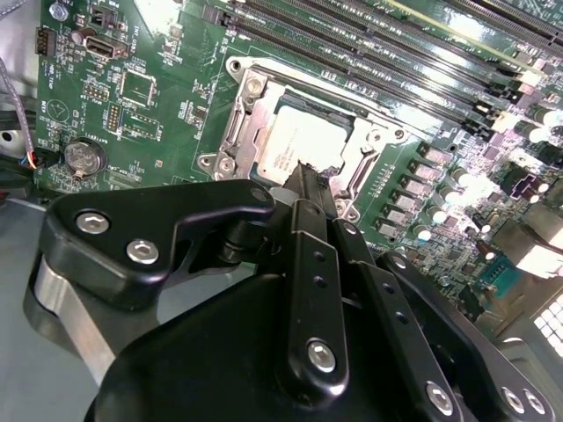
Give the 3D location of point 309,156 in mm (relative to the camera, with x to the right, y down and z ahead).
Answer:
(16, -28, 190)

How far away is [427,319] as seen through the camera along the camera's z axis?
0.10 m

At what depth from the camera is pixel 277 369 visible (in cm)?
6.5

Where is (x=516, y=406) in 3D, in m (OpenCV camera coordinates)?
(0.053, 0.045, 0.078)

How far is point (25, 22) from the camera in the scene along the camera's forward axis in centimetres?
18.1

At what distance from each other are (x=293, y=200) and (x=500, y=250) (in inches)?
6.09

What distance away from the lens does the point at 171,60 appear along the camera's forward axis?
0.18 metres

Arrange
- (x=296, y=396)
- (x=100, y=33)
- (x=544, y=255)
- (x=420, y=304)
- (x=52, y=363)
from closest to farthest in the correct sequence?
(x=296, y=396) → (x=420, y=304) → (x=52, y=363) → (x=100, y=33) → (x=544, y=255)

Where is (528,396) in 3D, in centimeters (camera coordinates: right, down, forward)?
(5.9, 4.5, 8.2)

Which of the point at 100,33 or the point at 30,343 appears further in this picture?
the point at 100,33

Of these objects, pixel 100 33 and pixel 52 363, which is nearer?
pixel 52 363

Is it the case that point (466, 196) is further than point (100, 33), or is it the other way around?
point (466, 196)

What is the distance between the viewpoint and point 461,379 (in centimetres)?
9.0

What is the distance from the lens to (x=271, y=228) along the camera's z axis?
112 millimetres

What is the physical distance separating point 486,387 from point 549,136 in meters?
0.17

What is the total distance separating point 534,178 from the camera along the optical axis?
0.610ft

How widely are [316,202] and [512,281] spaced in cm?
16.8

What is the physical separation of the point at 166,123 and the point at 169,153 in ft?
0.06

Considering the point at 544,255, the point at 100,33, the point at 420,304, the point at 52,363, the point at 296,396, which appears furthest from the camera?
the point at 544,255

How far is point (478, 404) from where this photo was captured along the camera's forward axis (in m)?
0.08

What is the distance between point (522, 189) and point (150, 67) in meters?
0.21

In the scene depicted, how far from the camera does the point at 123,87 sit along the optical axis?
183 millimetres

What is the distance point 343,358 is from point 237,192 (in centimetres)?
5.9
